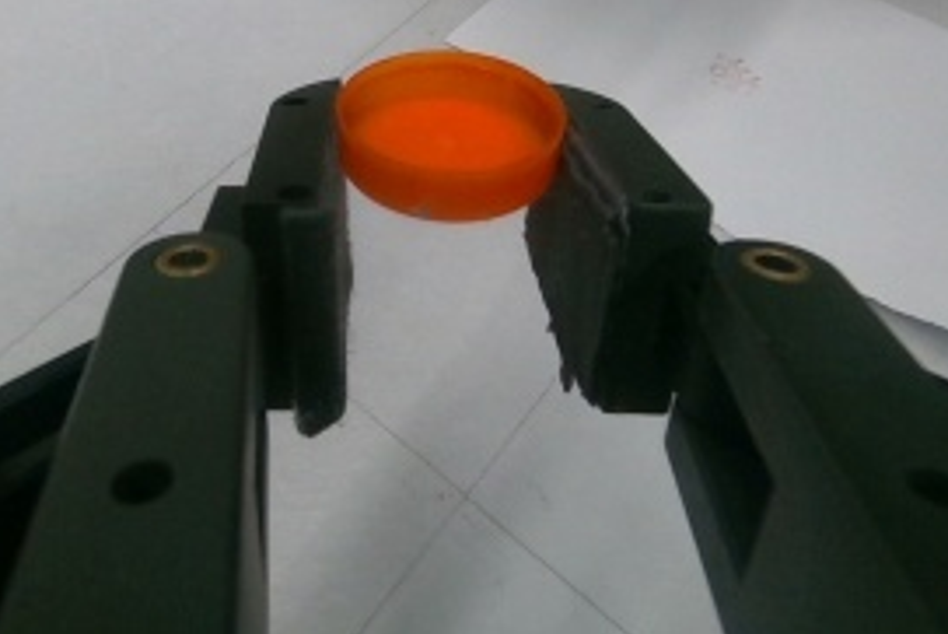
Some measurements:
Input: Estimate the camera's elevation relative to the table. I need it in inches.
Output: The camera is at 5.8 inches.
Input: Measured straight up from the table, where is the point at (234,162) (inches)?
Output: It's 0.0 inches up.
